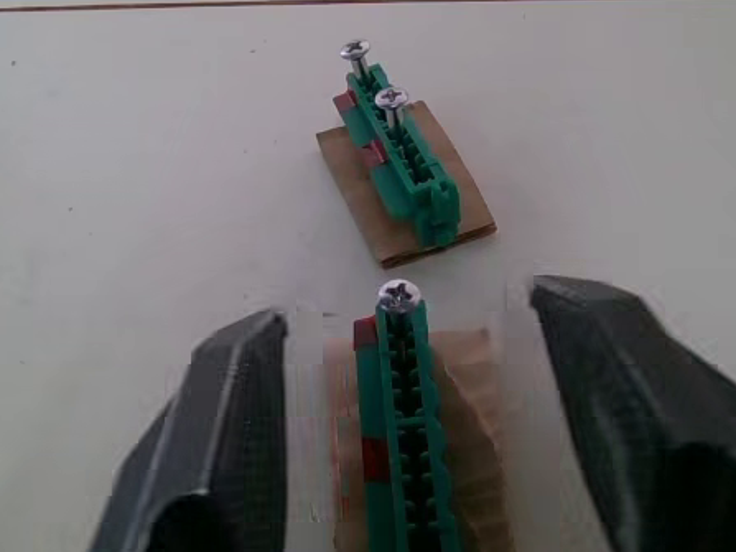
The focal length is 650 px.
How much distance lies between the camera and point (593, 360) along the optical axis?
0.265 ft

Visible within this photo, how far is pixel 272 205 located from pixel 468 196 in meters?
0.04

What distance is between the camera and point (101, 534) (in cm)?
6.4

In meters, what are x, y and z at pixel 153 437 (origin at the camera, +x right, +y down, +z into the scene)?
(-0.023, 0.018, 0.069)

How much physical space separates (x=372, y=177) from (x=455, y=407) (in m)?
0.06

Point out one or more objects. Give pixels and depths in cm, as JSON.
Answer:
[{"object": "green block", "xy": [402, 442], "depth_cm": 9.1}]

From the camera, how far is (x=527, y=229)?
0.13 meters

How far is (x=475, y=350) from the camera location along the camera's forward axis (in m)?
0.11

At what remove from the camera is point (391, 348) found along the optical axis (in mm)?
102

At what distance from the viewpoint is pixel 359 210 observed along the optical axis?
0.450 ft

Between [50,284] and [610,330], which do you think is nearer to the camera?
[610,330]

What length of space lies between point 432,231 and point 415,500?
0.183 feet

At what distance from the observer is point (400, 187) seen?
129 mm

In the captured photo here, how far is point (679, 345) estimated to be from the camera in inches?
2.95

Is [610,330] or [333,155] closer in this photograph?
[610,330]

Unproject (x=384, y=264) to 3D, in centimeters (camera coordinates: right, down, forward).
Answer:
(0.3, -0.2, 12.8)

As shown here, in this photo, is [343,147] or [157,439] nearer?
[157,439]

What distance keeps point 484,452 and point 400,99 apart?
7.2 centimetres
